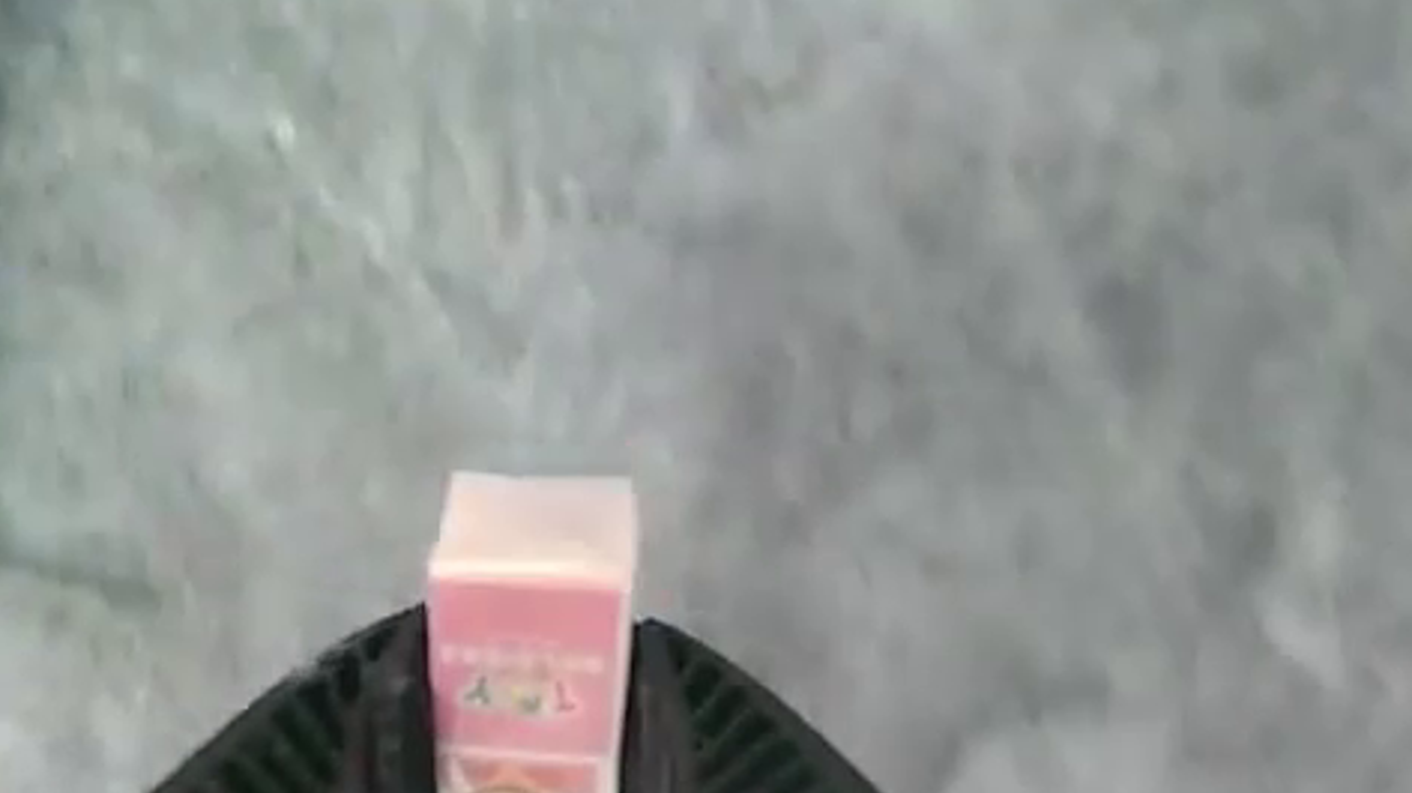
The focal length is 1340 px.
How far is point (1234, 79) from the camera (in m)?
0.169
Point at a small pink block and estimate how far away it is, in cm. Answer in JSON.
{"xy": [530, 629], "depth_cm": 11.7}
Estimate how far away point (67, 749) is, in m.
0.180
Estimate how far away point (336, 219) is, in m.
0.167
